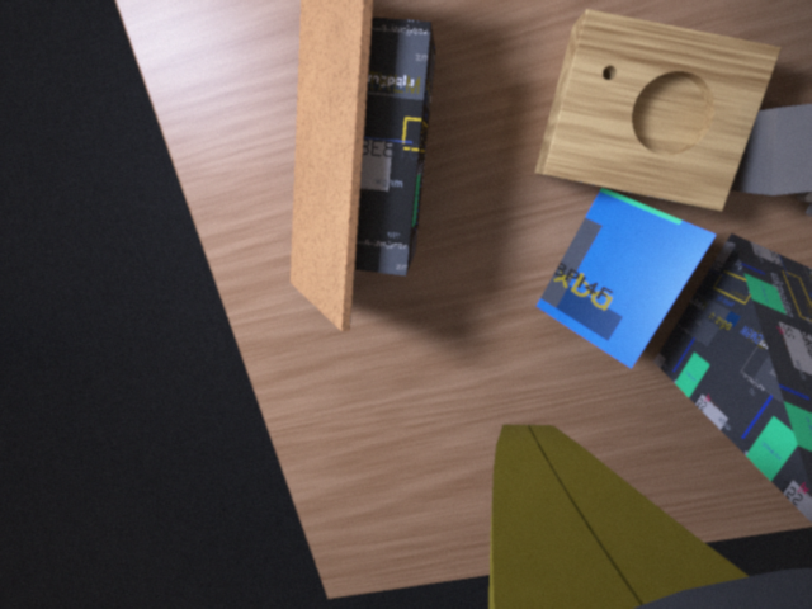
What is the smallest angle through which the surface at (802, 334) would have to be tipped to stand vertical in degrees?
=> 29
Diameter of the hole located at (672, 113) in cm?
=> 4
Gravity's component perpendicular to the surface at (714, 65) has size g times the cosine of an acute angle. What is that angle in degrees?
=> 0
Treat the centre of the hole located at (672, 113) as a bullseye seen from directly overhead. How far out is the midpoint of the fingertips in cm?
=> 13
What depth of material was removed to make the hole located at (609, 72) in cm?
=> 1
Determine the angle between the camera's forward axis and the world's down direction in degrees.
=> 16
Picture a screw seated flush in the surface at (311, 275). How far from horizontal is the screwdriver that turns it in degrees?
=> 32
